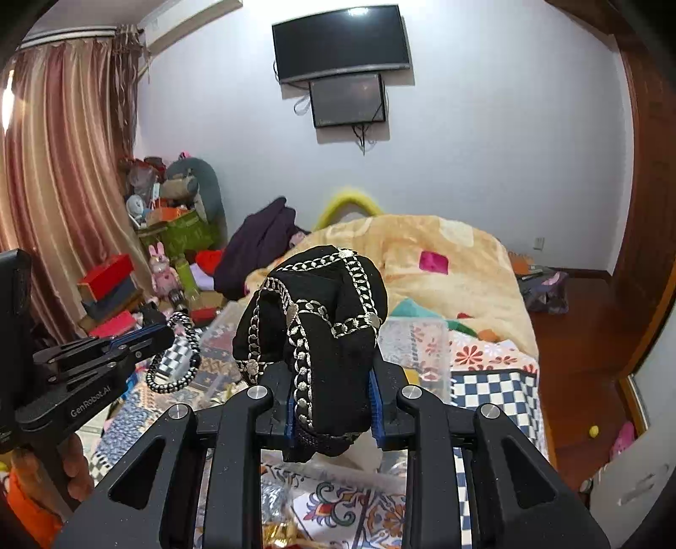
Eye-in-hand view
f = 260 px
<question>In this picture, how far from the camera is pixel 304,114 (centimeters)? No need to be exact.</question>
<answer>129</answer>
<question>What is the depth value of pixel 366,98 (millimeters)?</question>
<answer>1116</answer>
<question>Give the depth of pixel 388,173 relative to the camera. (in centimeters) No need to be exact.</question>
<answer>139</answer>
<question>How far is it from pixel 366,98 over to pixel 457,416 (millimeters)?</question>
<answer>1450</answer>
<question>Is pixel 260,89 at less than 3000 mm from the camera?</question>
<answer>yes</answer>
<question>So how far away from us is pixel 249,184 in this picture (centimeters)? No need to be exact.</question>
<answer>160</answer>
